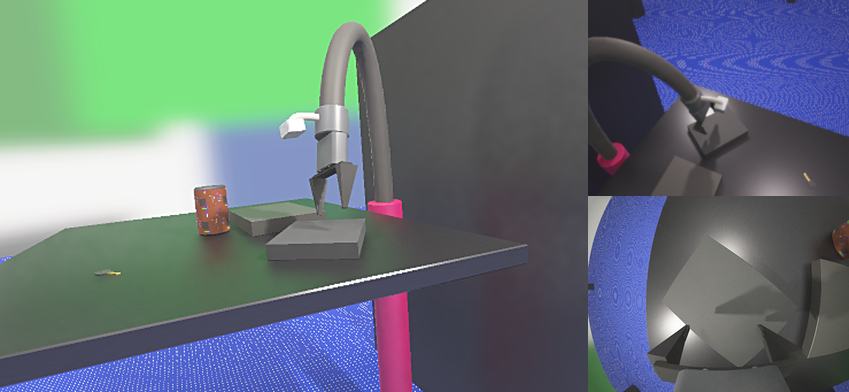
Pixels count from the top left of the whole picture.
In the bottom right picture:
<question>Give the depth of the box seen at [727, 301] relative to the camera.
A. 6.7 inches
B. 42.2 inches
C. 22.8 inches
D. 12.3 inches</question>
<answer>A. 6.7 inches</answer>
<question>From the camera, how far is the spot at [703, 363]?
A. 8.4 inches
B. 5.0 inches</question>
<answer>A. 8.4 inches</answer>
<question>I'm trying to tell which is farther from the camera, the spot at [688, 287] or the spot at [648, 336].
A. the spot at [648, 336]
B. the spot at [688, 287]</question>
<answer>A. the spot at [648, 336]</answer>
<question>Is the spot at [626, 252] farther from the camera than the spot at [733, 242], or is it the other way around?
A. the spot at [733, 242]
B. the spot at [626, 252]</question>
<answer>B. the spot at [626, 252]</answer>
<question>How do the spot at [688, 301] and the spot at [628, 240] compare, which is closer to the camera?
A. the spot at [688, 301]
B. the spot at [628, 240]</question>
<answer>A. the spot at [688, 301]</answer>
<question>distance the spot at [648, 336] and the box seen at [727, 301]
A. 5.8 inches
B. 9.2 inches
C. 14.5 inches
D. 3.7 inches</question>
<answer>B. 9.2 inches</answer>
